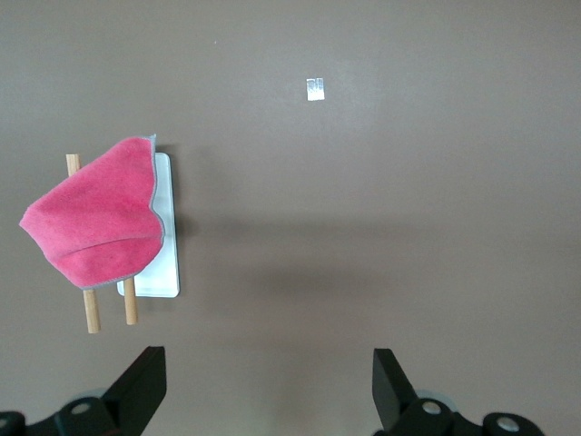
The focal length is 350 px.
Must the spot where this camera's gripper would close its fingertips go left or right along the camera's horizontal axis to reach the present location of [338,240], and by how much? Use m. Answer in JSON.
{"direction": "right", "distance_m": 0.081}

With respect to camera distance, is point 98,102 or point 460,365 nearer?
point 98,102

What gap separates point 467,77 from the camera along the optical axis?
0.50 m

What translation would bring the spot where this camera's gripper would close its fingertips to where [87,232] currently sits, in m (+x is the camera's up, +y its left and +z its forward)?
(0.049, 0.241, 0.263)

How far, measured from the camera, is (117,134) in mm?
552

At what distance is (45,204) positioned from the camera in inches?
15.75

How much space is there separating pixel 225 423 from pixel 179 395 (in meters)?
0.10

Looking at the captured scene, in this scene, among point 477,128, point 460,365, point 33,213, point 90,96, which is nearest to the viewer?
point 33,213

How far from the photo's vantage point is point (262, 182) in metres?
0.55

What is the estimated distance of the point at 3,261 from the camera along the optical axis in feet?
2.01

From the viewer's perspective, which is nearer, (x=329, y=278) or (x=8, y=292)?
(x=329, y=278)

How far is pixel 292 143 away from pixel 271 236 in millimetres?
150

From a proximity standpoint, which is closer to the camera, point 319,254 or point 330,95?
point 330,95

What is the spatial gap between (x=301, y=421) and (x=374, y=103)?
55.5cm

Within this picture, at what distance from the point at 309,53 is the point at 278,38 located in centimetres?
4.9

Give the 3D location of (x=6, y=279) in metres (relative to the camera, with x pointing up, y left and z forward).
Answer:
(-0.102, 0.508, 0.618)

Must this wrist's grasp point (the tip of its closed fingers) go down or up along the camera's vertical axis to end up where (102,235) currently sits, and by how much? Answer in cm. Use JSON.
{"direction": "up", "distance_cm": 4.5}

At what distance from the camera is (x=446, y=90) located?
503mm

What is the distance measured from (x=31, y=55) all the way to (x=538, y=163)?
2.566ft

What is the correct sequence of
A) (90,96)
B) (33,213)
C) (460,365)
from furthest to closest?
(460,365), (90,96), (33,213)

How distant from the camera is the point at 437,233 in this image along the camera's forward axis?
1.788 feet

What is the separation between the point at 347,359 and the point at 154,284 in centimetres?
35.0

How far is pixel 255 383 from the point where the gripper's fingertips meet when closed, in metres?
0.51

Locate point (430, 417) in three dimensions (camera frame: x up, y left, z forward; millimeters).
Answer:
(-56, -39, 100)

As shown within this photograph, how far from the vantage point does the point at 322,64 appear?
1.667 feet

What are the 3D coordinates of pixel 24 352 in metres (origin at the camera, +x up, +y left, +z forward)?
(-0.242, 0.498, 0.646)

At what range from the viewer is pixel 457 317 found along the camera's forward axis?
1.869ft
